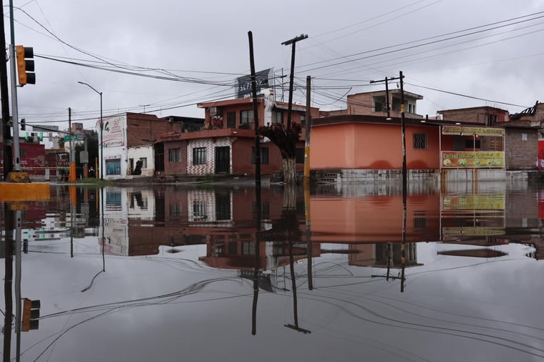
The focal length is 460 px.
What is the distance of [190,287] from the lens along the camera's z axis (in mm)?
3525

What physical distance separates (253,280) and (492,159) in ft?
107

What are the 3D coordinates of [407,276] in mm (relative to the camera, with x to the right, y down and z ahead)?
(1132, 798, 3852)

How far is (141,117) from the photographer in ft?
172

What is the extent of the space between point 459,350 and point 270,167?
40.8 meters

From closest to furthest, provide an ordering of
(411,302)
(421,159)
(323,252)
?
1. (411,302)
2. (323,252)
3. (421,159)

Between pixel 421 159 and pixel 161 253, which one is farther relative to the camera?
pixel 421 159

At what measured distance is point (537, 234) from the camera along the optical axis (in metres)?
6.17

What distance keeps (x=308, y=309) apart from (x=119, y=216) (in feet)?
24.9

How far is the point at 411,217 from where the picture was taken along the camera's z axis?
8611 mm

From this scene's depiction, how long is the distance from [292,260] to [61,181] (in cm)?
5220

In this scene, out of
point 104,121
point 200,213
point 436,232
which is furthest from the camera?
point 104,121

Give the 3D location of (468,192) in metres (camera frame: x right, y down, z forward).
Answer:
(8.40, 0.48, 19.76)

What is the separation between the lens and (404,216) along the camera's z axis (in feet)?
28.6

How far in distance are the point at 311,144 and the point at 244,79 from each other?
19235mm

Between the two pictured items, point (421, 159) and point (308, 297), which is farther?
point (421, 159)

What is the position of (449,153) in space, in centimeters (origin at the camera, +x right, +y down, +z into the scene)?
(1178, -183, 3080)

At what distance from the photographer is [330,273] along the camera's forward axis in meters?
3.95

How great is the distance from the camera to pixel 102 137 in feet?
177

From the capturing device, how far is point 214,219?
8.75 metres

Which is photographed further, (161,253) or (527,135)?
(527,135)

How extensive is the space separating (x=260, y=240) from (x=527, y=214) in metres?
6.17

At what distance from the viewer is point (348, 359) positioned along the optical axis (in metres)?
2.17
